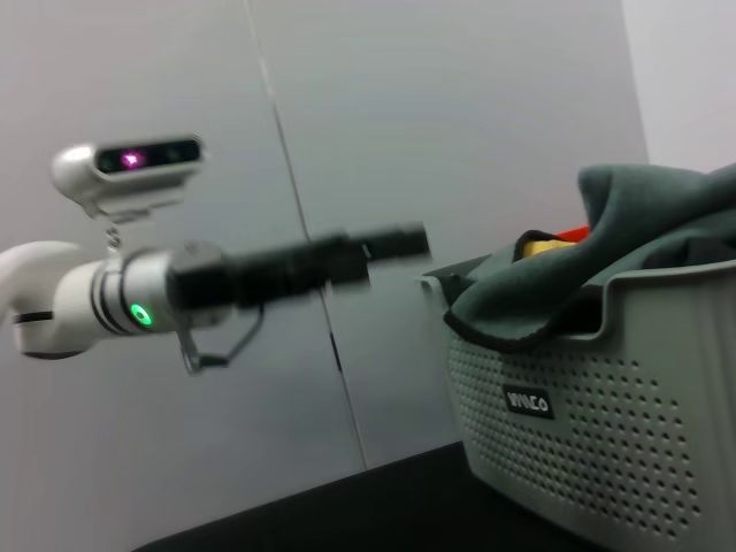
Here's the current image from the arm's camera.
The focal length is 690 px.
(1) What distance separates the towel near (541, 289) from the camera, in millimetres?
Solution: 462 mm.
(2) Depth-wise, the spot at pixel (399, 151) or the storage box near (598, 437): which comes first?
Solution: The storage box near (598, 437).
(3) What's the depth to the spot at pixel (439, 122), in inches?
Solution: 29.1 in.
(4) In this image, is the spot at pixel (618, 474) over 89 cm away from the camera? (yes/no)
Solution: No.
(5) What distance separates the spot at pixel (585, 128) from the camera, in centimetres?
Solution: 77.3 cm.
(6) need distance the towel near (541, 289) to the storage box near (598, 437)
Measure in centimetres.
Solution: 10.1 cm.
